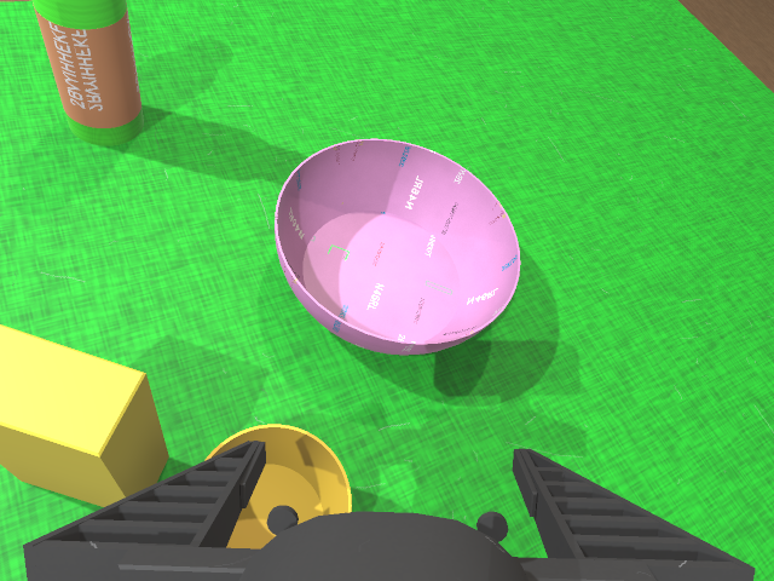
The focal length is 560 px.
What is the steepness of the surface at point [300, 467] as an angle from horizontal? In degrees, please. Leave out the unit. 85
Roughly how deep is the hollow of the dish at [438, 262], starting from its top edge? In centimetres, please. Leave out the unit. 5
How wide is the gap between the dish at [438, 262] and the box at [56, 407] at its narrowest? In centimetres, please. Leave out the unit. 9
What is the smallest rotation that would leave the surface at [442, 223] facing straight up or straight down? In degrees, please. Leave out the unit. 56
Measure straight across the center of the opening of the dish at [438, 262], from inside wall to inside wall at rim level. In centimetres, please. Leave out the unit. 14
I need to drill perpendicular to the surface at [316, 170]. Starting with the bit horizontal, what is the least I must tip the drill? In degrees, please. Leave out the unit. 12
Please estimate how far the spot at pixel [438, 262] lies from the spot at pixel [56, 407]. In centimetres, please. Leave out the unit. 25
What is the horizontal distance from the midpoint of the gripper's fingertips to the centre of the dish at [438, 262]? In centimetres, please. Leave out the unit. 16
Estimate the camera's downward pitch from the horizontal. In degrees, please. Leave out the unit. 55
